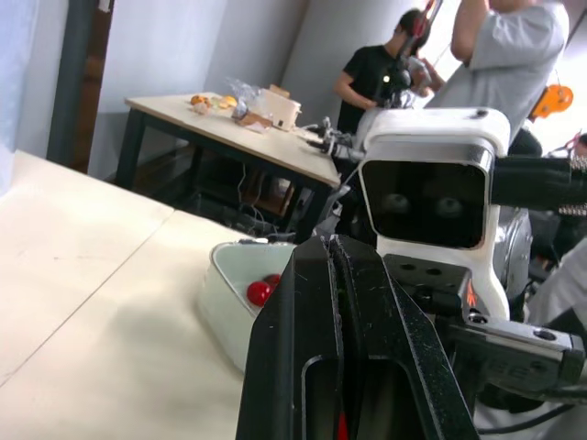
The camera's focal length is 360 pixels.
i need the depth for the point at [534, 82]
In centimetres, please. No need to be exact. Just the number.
103
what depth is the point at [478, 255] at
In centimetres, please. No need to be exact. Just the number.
14
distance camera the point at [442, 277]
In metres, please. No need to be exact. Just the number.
0.14
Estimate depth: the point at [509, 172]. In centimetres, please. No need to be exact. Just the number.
12
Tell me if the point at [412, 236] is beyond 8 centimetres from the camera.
yes
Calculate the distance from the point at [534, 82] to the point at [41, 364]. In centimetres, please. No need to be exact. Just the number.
126
